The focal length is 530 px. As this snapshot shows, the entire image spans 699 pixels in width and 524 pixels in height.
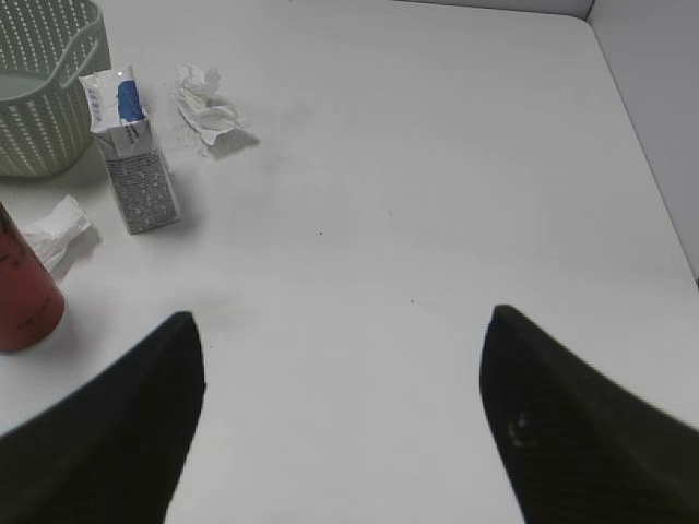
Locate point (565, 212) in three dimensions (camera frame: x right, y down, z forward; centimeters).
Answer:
(17.9, -2.5, 45.2)

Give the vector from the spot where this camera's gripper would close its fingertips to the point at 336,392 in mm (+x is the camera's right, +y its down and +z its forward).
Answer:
(-8, 71, 224)

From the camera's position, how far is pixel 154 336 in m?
0.105

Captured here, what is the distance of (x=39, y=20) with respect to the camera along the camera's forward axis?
0.488 meters

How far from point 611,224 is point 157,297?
1.188 feet

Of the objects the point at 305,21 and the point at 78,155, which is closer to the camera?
the point at 78,155

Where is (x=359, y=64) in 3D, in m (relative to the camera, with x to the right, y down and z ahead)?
(0.009, -0.189, 0.572)

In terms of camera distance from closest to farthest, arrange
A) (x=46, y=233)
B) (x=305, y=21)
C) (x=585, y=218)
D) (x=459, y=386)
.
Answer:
(x=459, y=386)
(x=46, y=233)
(x=585, y=218)
(x=305, y=21)

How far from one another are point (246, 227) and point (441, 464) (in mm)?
225

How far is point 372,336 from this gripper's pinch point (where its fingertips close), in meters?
0.253

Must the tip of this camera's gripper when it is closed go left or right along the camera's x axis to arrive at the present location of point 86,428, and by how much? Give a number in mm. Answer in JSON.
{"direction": "left", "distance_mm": 36}

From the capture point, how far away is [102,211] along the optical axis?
0.429m

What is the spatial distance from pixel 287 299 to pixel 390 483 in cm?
14.1

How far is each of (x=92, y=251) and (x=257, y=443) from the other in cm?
19.7

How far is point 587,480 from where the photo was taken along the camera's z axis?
0.074 meters

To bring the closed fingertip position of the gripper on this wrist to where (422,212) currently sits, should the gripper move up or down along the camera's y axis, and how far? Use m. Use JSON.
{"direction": "up", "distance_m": 0.050}

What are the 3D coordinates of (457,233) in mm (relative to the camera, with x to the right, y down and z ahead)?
(85, -7, 432)

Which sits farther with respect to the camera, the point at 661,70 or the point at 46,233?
the point at 661,70

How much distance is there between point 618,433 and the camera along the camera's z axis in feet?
0.237

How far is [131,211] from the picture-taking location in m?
0.396

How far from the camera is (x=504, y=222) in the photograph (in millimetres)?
442

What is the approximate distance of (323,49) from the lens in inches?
23.08

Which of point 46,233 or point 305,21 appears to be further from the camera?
point 305,21

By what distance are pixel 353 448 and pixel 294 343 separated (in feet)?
0.261

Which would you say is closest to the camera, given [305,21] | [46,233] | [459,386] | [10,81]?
[459,386]

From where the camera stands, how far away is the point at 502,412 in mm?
109

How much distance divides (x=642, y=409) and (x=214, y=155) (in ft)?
1.450
